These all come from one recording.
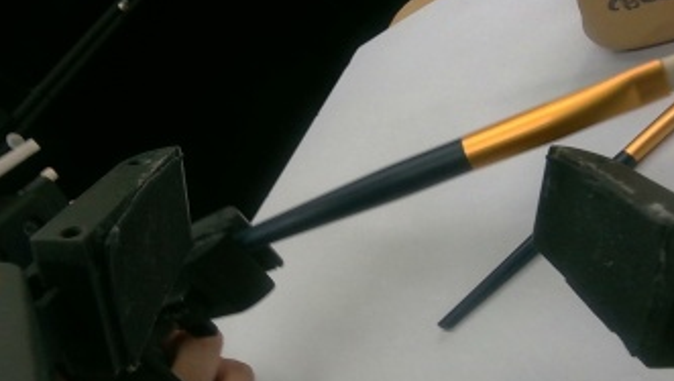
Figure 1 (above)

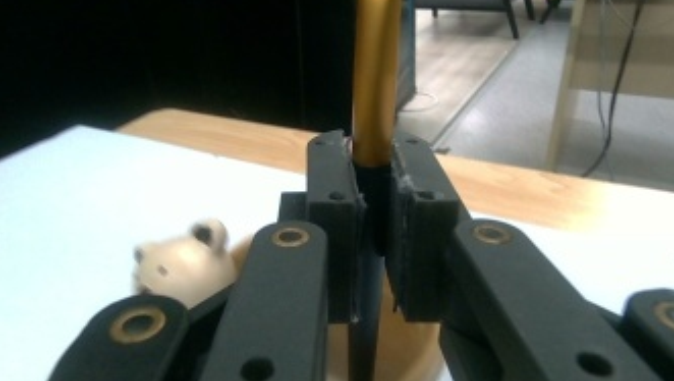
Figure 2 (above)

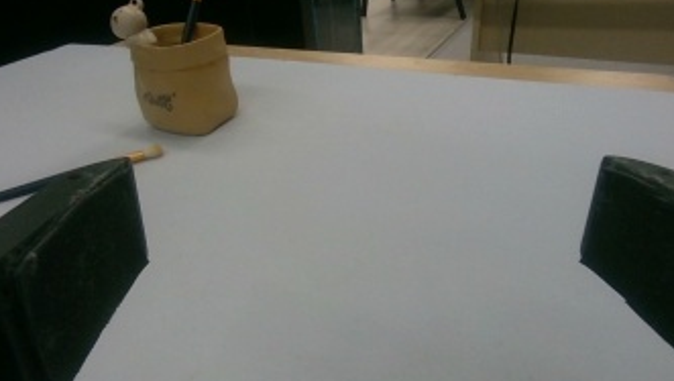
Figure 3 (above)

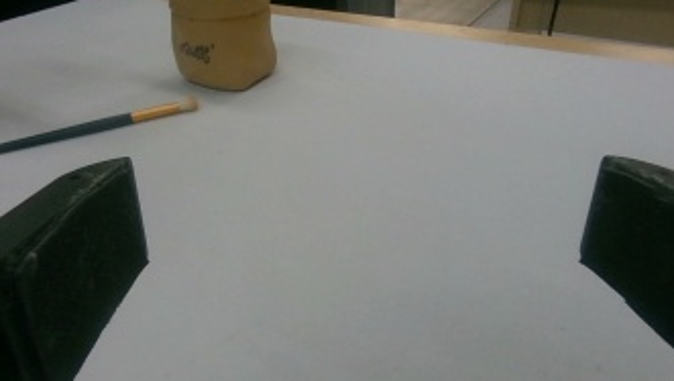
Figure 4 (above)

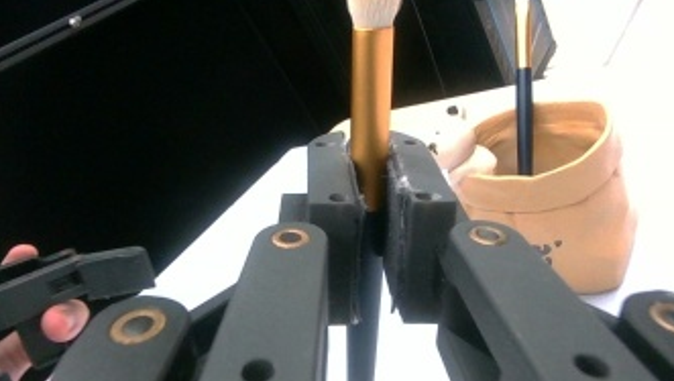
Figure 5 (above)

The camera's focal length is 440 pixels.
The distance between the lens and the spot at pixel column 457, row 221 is 3.3 inches.
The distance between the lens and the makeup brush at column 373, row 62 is 3.8 inches.
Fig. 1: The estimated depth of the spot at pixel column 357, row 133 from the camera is 16.9 inches.
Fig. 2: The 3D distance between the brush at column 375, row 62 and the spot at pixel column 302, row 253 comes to 1.8 inches.
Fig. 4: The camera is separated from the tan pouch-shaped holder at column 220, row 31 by 12.8 inches.
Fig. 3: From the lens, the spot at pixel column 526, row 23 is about 56.2 inches away.
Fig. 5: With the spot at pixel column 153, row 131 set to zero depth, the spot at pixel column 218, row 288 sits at -29.3 inches.
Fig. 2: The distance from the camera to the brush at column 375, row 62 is 3.7 inches.
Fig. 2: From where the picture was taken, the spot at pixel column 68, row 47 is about 41.7 inches away.
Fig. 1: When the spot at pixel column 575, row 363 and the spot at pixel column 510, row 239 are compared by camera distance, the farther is the spot at pixel column 510, row 239.
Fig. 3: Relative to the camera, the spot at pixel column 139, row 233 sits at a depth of 3.4 inches.
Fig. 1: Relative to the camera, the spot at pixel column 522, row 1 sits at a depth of 13.3 inches.
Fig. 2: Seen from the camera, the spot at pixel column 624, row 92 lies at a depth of 48.2 inches.
